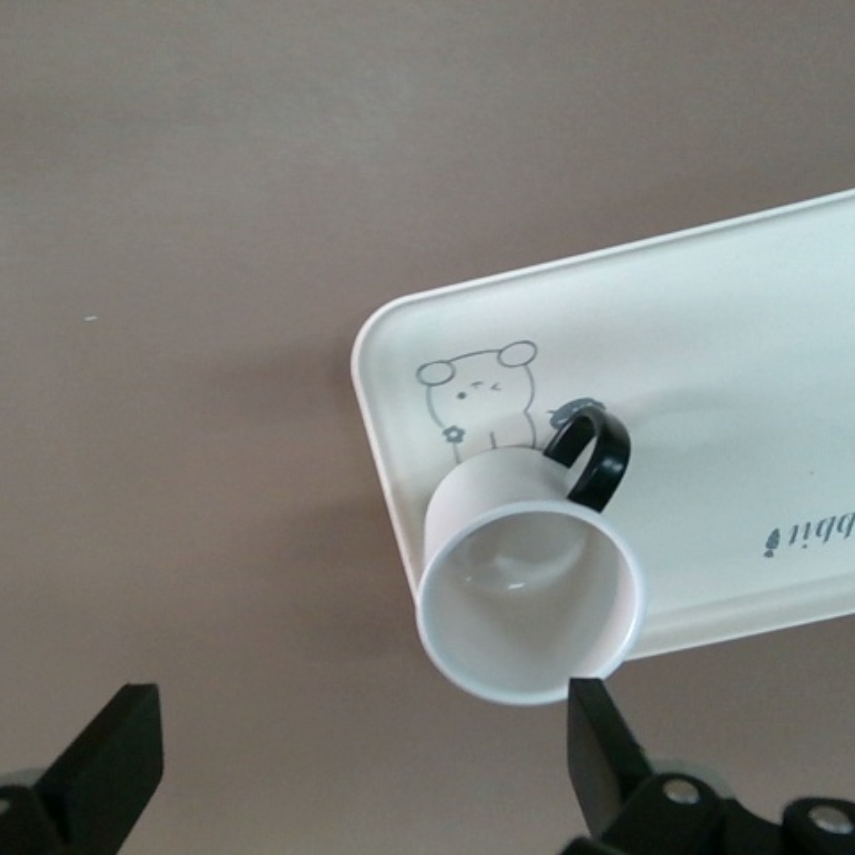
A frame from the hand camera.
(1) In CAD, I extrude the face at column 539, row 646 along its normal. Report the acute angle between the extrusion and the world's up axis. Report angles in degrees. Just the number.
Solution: 88
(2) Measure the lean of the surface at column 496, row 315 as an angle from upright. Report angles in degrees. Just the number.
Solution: 90
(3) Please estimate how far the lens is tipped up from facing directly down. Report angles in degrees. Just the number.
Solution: 16
